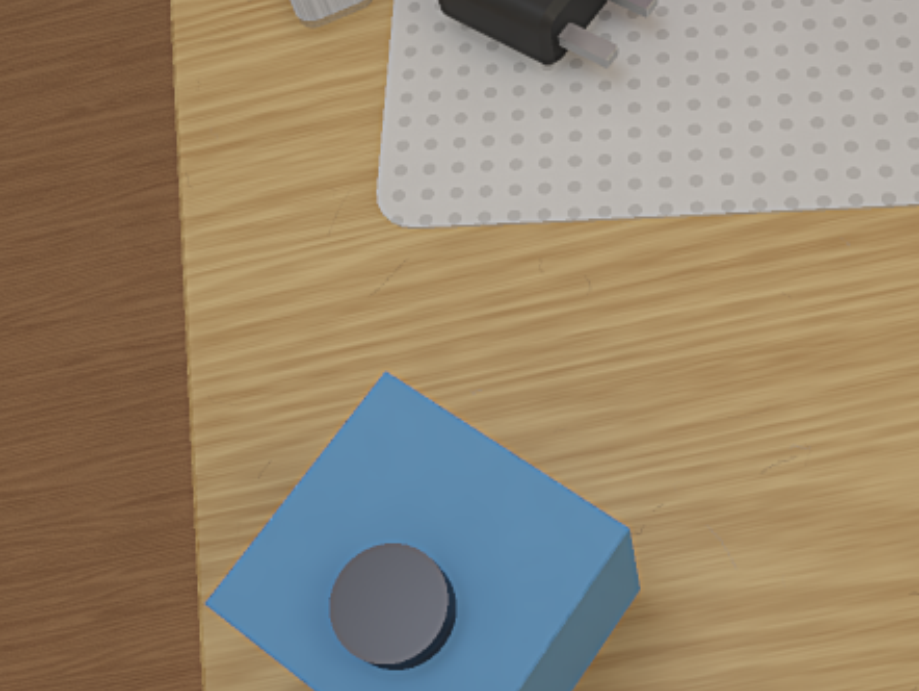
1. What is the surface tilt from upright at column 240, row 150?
Approximately 90 deg
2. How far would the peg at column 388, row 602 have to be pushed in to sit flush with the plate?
Approximately 1 centimeter
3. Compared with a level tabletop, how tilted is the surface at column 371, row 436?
Approximately 0 deg
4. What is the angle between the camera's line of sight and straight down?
Approximately 27 deg
